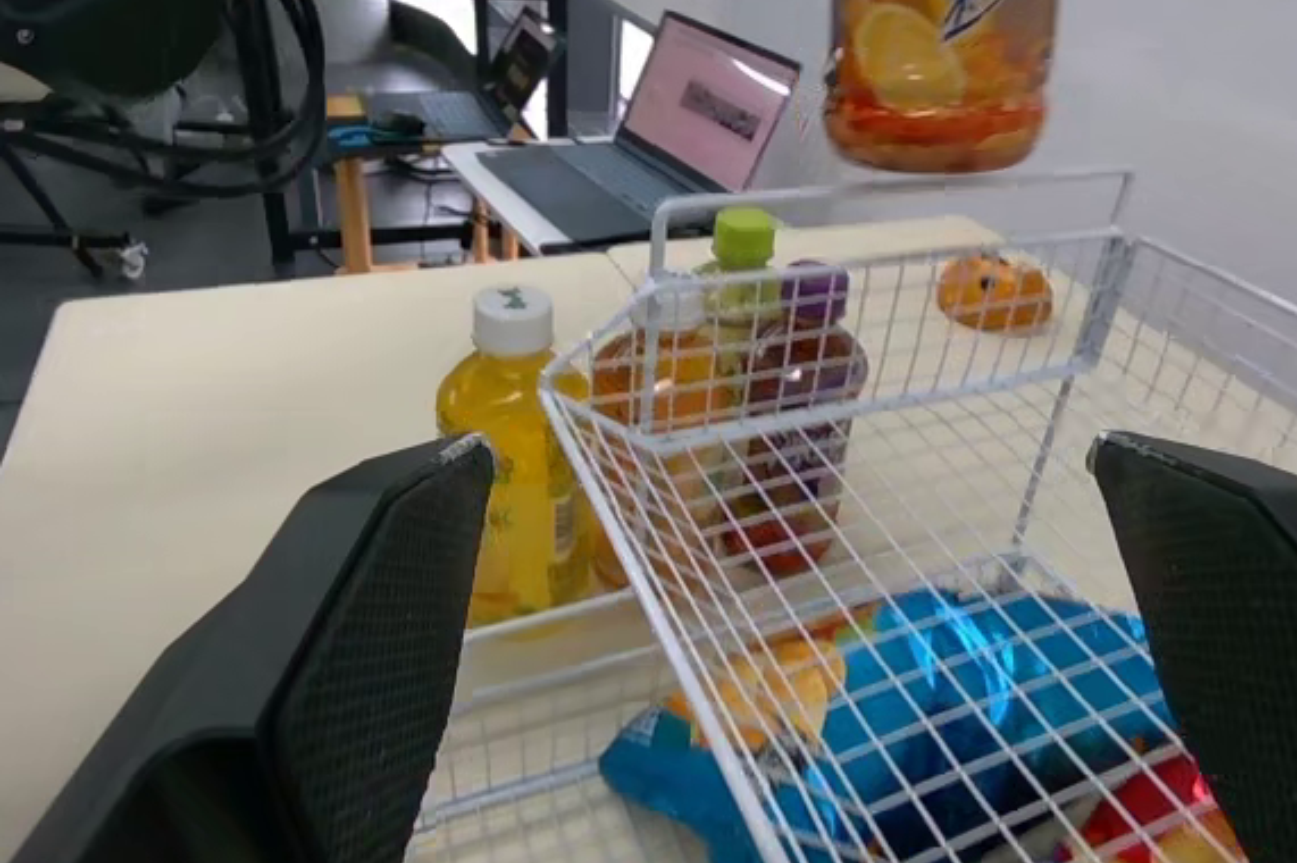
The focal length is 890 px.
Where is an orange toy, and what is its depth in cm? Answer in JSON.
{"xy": [991, 282], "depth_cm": 60.8}
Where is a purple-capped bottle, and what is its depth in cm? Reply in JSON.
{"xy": [809, 362], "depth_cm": 37.3}
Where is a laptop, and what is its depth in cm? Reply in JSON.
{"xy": [709, 101], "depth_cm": 119.0}
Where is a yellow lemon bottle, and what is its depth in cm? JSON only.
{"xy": [532, 568], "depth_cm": 36.3}
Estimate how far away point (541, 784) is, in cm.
33.0
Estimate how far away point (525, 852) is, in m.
0.309
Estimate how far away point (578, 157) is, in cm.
124.9
